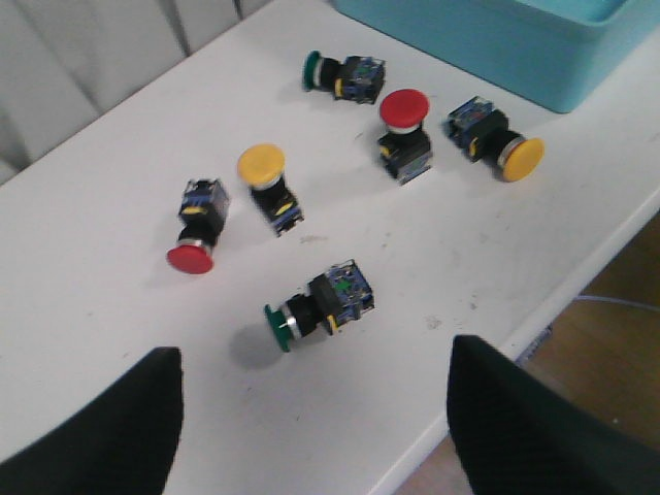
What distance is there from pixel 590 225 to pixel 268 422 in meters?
0.28

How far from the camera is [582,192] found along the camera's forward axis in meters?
0.41

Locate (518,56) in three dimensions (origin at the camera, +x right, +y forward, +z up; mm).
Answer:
(159, 433, 143)

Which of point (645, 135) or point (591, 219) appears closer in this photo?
point (591, 219)

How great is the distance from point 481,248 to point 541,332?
0.08 meters

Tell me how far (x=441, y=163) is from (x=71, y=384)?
1.157ft

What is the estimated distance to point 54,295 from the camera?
44.4 centimetres

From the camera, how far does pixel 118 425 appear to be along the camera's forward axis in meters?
0.08

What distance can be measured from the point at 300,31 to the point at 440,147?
23.4cm

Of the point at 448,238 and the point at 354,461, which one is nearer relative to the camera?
the point at 354,461

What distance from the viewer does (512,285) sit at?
14.80 inches

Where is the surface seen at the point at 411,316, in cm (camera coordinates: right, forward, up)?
(6.1, 37.6, -6.8)

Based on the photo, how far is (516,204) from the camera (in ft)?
1.35

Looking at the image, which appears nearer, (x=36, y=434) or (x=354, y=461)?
(x=354, y=461)

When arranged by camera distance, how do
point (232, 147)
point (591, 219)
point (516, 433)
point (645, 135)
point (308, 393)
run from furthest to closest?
point (232, 147)
point (645, 135)
point (591, 219)
point (308, 393)
point (516, 433)

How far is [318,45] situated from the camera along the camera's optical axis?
1.838 ft

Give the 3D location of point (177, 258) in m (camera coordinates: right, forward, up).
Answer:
(-0.122, 0.405, -0.027)

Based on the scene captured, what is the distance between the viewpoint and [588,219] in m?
0.40

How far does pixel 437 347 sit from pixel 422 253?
0.08m

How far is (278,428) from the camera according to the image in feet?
1.15

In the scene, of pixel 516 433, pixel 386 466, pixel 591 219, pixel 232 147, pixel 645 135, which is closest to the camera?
pixel 516 433

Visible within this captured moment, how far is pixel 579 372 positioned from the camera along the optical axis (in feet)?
3.66

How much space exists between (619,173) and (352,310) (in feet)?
0.80
